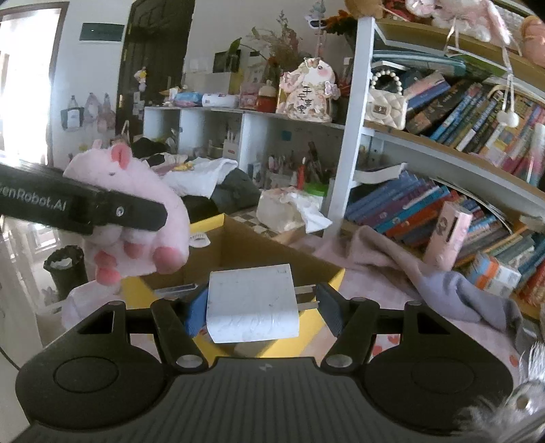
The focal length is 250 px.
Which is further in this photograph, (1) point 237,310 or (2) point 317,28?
(2) point 317,28

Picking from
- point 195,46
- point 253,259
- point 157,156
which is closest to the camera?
point 253,259

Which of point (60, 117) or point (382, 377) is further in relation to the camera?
point (60, 117)

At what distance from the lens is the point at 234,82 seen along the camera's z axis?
105.1 centimetres

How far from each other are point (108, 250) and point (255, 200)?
631 millimetres

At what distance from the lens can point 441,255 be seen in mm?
491

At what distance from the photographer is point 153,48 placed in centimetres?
147.0

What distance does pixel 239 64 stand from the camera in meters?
1.05

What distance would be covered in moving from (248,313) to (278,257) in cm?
29.7

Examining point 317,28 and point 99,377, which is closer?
point 99,377

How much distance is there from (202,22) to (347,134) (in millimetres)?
1264

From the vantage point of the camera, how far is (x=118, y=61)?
1776 millimetres

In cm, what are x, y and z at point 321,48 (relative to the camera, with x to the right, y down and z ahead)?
(20.1, -62.6, 71.3)

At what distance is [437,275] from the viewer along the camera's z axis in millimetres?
444

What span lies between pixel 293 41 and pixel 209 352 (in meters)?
0.93

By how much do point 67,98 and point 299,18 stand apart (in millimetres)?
2139

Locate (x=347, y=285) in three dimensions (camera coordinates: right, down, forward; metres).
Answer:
(0.175, 0.123, 0.505)

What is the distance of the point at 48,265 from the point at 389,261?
153.8cm

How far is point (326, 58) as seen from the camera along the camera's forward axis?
28.55 inches

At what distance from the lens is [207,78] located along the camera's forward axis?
3.804ft

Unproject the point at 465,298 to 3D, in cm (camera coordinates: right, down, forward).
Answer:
(44.7, 15.8, 41.7)

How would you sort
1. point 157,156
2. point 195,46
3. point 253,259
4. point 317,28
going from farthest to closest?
point 195,46
point 157,156
point 317,28
point 253,259

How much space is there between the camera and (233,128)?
3.872 ft
